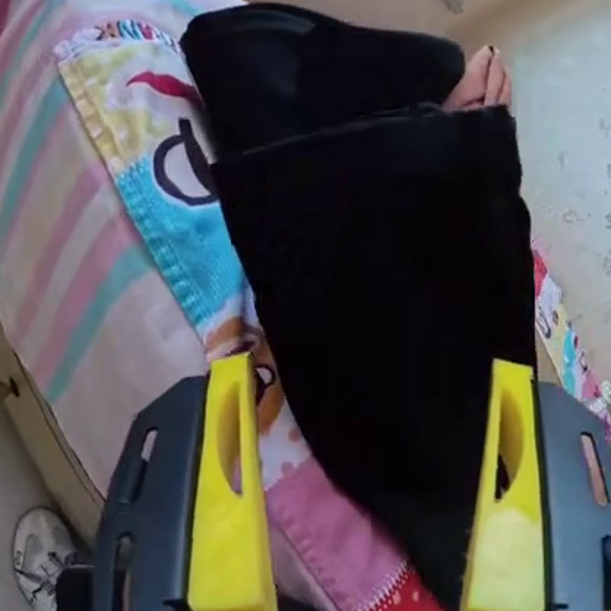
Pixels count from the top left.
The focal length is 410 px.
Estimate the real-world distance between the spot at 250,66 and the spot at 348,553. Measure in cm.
35.4 centimeters

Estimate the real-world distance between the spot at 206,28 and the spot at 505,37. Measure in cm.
167.4 centimeters

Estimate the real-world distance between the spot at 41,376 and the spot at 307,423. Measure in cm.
29.2 centimeters

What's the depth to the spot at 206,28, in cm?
29.1 centimeters

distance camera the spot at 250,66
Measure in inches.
11.3 inches

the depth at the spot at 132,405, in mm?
278 millimeters

